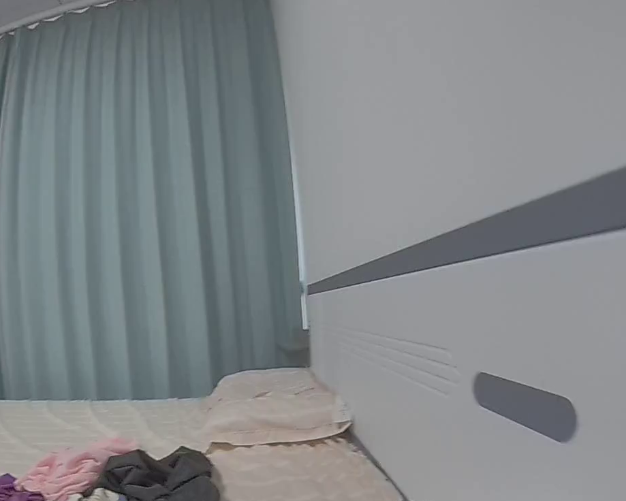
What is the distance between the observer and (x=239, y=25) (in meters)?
2.072

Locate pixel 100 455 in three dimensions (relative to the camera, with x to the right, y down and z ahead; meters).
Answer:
(-0.391, 0.378, 0.503)

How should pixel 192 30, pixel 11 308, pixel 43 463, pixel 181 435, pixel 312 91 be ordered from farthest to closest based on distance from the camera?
1. pixel 192 30
2. pixel 11 308
3. pixel 312 91
4. pixel 181 435
5. pixel 43 463

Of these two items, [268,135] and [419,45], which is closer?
[419,45]

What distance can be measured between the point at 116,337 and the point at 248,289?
0.750 m

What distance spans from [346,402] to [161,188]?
1451mm

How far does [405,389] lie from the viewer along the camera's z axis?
600 millimetres

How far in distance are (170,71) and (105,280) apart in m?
1.282

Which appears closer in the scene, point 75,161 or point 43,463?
point 43,463

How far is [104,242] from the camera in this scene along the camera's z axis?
1666 millimetres

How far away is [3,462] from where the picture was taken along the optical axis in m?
0.576

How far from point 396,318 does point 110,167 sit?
1.750 meters

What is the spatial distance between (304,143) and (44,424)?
1536mm

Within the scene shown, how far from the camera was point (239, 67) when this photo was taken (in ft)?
6.603

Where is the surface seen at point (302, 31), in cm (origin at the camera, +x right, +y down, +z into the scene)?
(-0.2, -86.2, 134.3)

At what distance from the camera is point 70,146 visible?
67.94 inches

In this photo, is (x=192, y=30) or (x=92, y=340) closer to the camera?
(x=92, y=340)

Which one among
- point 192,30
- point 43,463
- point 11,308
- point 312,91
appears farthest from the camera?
point 192,30

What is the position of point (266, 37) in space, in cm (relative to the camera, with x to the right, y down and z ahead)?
(-22.0, -131.8, 208.6)

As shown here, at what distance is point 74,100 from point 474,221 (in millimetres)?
2254

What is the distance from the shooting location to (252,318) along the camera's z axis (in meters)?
1.841

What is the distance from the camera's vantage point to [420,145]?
1.876 feet

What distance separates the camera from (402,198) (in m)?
0.653
